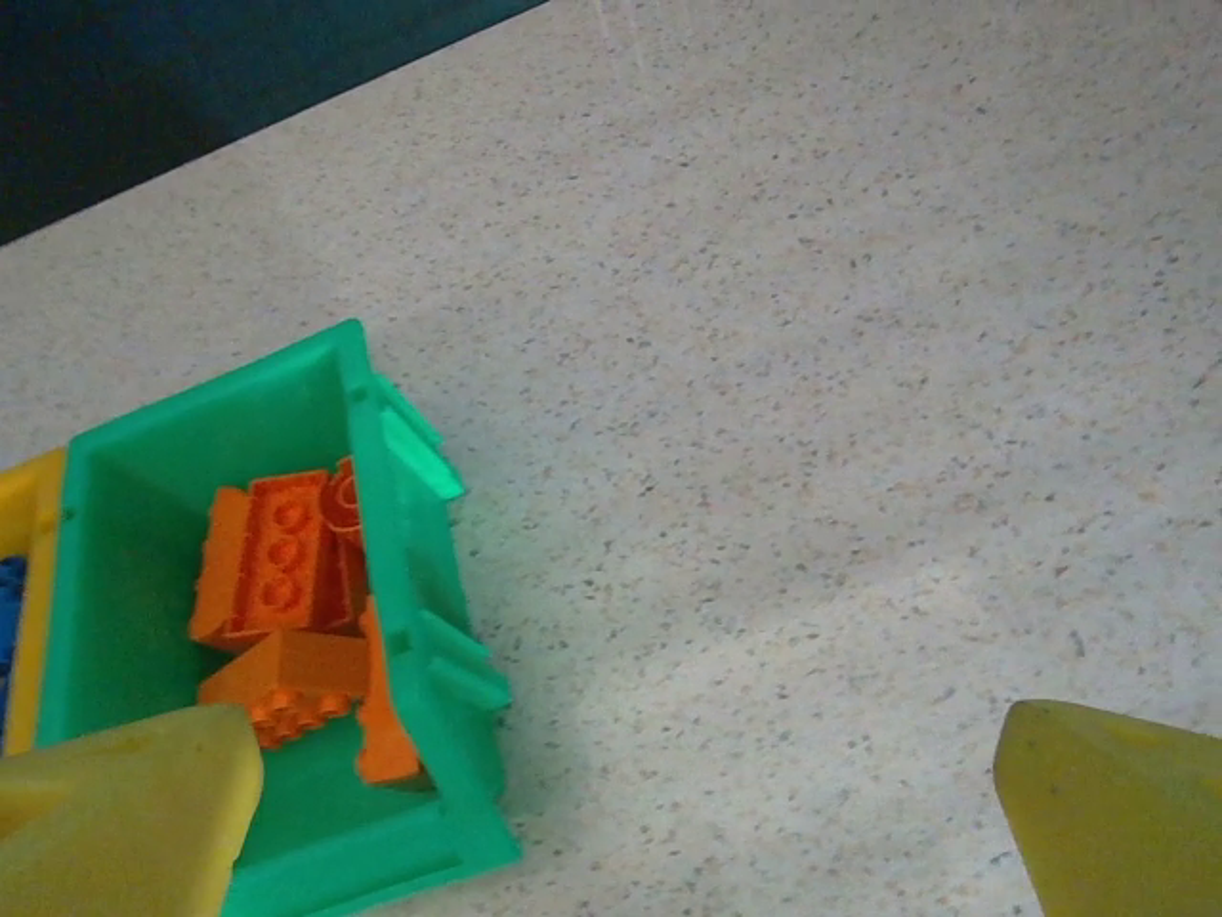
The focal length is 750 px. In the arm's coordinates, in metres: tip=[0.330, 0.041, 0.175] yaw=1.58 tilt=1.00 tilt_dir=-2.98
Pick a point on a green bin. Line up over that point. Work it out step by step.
Green bin: pixel (443, 767)
Going straight down, the gripper lands at: (751, 831)
Gap right in the picture ≈ -0.075 m
Gap up in the picture ≈ 0.014 m
Picture right, in the arm's axes = (cos(yaw), sin(yaw)) = (cos(1.58), sin(1.58)) = (-0.009, 1.000)
Picture up, in the arm's axes = (-sin(yaw), cos(yaw)) = (-1.000, -0.009)
Move = gap right × picture right + gap up × picture up = -0.075 × (-0.009, 1.000) + 0.014 × (-1.000, -0.009) = (-0.013, -0.075) m
Goal = tip + move = (0.330, 0.041) + (-0.013, -0.075) = (0.317, -0.034) m
Distance to move = √((-0.013)² + (-0.075)²) = 0.076 m
Already lined up (within 0.02 m)? 0.076 ≥ 0.02, so no
